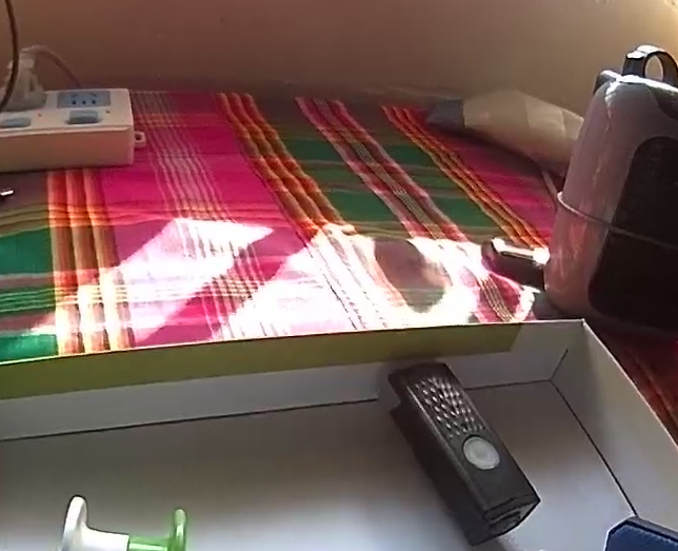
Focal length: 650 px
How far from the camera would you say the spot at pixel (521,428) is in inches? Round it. 10
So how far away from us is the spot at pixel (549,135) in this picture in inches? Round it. 20
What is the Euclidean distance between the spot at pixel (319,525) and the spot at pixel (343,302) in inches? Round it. 5
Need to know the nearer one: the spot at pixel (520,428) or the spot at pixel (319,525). spot at pixel (319,525)
